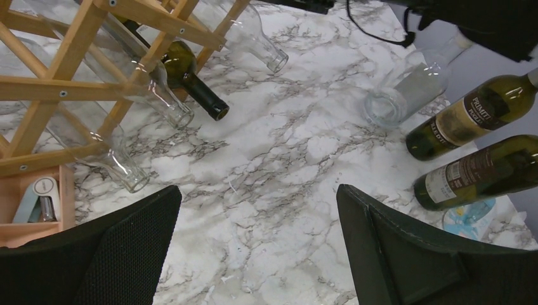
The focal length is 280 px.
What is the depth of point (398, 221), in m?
0.091
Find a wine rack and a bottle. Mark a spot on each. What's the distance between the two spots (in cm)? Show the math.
Wine rack: at (167, 15), depth ≈ 30.3 cm
Bottle: at (499, 101), depth ≈ 40.3 cm
Offset across the image ≈ 46.1 cm
Depth offset = 40.3 − 30.3 = 10.0 cm
Total distance = √(offset across the image² + depth offset²) = √(46.1² + 10.0²) = 47.2 cm
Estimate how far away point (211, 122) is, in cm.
47.7
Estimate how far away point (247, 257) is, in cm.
40.6
